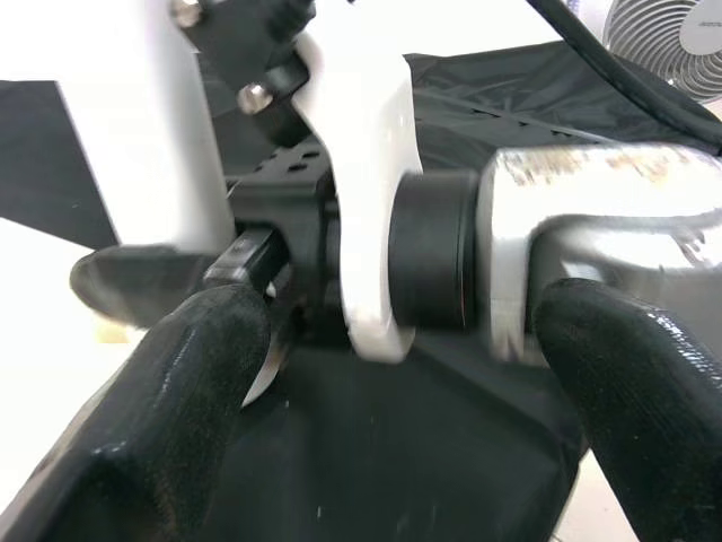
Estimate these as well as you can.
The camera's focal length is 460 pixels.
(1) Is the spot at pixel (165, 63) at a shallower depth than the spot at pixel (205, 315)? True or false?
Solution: false
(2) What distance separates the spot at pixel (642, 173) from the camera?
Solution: 10.2 cm
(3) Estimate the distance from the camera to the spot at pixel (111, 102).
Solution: 10.3 cm
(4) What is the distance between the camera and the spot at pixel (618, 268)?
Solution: 9.5 cm
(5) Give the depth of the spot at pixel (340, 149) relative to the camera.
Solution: 9.7 cm
